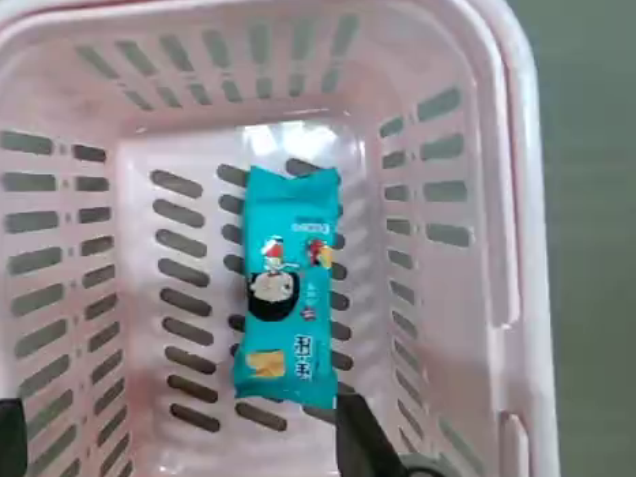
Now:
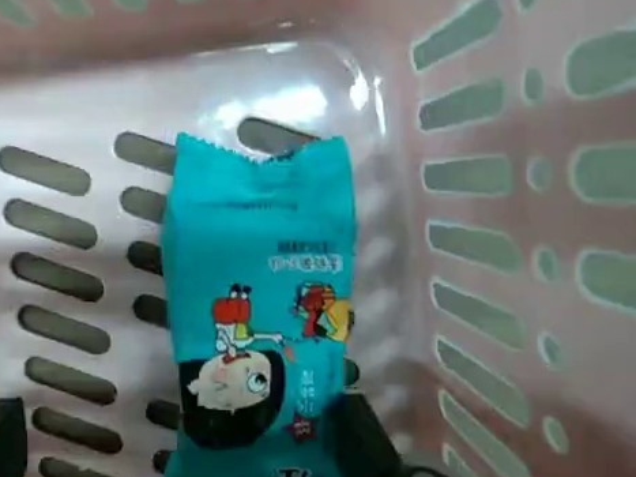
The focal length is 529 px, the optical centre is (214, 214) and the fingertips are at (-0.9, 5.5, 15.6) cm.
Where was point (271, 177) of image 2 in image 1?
[295, 187]
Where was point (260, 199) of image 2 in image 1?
[289, 197]
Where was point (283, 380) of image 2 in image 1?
[299, 288]
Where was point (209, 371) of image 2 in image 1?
[260, 280]
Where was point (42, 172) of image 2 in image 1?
[176, 185]
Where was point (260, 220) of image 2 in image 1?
[289, 207]
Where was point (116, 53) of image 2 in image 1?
[222, 123]
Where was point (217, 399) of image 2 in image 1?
[264, 294]
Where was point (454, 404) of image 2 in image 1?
[396, 311]
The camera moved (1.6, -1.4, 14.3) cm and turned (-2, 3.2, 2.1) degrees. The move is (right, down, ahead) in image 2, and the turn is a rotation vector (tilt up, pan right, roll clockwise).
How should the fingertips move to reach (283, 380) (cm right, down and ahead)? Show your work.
Same point in image 1: (299, 288)
Lens distortion: small
Without the rotation = (299, 288) rotated by (2, -3.2, -2.1) degrees = (271, 266)
Disparity in y = 266 - 380 = -114 px
Pixels from centre = 266 - 214 = 52 px
Depth = (focal length * move down - pixels from centre * move ahead) / disparity = (529 * (-1.4) - 52 * 14.3) / (-114) = (-740.6 - 743.6) / (-114) = -1484.2 / (-114) = 13.0 cm
Right of the camera = (x - centre x) * depth / focal length = (283 - 214) * 13.0 / 529 = 1.7 cm
Down from the camera = (y - centre y) * depth / focal length = (380 - 214) * 13.0 / 529 = 4.1 cm
From the fingertips = (right, down, depth) - fingertips = (1.7, 4.1, 13.0) - (-0.9, 5.5, 15.6) = (2.6, -1.4, -2.6) cm
Would closing now pinch that exact spot? maybe
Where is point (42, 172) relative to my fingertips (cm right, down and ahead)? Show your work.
Same point in image 1: (176, 185)
Lens distortion: small
Without the rotation = (176, 185) rotated by (2, -3.2, -2.1) degrees = (145, 168)
Disparity in x = 145 - 42 = 103 px
Pixels from centre = 145 - 214 = -69 px
Depth = (focal length * move right - pixels from centre * move ahead) / disparity = (529 * 1.6 - (-69) * 14.3) / 103 = (846.4 - (-986.7)) / 103 = 1833.1 / 103 = 17.8 cm
Right of the camera = (x - centre x) * depth / focal length = (42 - 214) * 17.8 / 529 = -5.8 cm
Down from the camera = (y - centre y) * depth / focal length = (172 - 214) * 17.8 / 529 = -1.4 cm
From the fingertips = (right, down, depth) - fingertips = (-5.8, -1.4, 17.8) - (-0.9, 5.5, 15.6) = (-4.9, -6.9, 2.2) cm
Would closing now pinch that exact spot? no
